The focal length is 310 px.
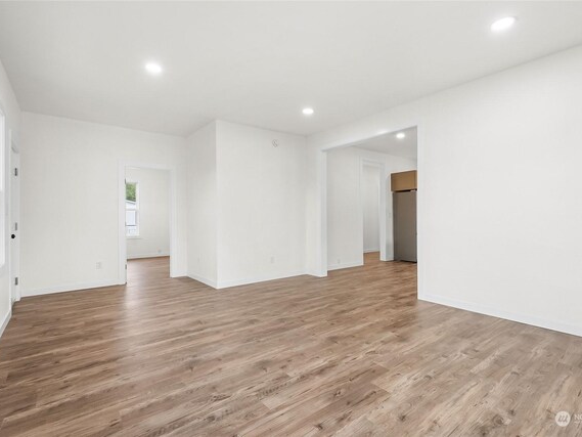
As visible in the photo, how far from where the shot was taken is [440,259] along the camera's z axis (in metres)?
3.83

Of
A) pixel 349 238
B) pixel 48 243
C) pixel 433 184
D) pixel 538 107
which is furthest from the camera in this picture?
pixel 349 238

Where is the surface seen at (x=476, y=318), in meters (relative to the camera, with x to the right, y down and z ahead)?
(1.98, 1.07, 3.26)

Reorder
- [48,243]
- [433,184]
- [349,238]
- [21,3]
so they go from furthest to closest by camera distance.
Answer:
[349,238], [48,243], [433,184], [21,3]

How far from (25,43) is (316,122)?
3553 mm

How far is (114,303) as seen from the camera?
165 inches

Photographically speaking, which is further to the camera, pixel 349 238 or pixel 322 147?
pixel 349 238

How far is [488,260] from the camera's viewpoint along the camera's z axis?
3.37 metres

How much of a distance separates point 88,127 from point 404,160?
23.1 feet

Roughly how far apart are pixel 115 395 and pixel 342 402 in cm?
140

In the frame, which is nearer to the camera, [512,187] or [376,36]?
[376,36]

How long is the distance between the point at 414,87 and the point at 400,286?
9.46 ft

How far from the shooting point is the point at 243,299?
167 inches

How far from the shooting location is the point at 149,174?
909 centimetres

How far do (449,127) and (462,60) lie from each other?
837 mm

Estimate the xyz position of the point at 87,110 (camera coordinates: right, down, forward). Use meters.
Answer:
(-2.85, -1.52, 4.52)

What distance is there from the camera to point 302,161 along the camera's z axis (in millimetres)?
6027

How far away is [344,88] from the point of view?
3748 mm

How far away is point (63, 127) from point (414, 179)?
22.5ft

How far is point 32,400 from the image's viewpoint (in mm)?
1953

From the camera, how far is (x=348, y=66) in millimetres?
3185

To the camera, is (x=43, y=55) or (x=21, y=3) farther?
(x=43, y=55)

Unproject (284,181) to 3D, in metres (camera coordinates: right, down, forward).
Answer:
(-0.10, -0.68, 5.78)
